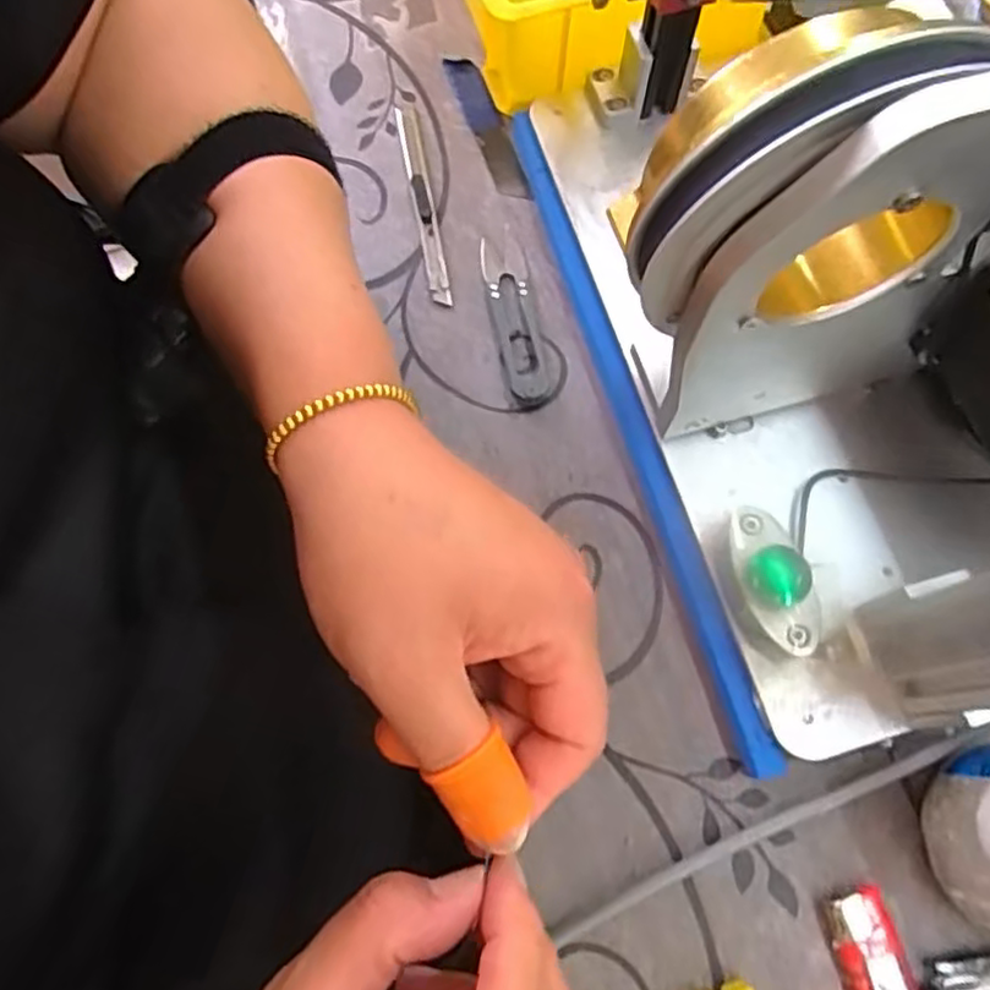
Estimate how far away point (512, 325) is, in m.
0.394
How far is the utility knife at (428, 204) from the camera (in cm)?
43.1
